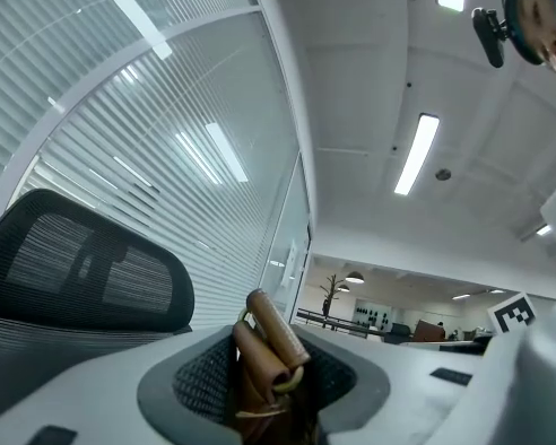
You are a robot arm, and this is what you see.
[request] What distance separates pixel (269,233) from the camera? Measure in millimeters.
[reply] It's roughly 1117 millimeters from the lens.
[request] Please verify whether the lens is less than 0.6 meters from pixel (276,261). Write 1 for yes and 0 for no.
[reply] 0
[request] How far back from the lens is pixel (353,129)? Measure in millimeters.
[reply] It's 2490 millimeters away.
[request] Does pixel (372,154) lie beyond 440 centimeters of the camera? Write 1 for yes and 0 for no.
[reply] 0
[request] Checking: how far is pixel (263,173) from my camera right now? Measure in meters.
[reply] Around 0.942 meters.
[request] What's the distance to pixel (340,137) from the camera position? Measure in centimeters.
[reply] That's 267.7 centimeters.
